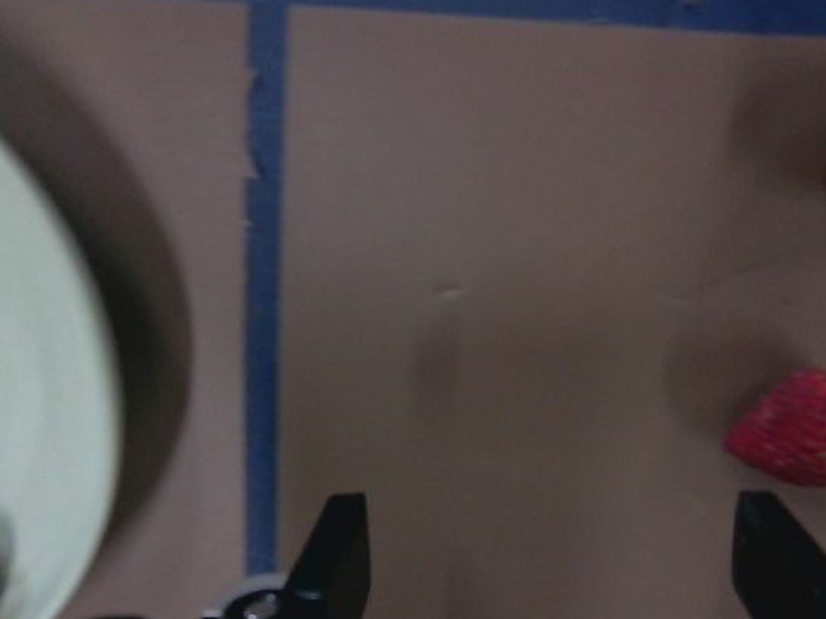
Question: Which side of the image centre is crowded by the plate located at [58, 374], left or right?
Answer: Left

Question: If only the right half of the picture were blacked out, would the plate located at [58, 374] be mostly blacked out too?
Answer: No

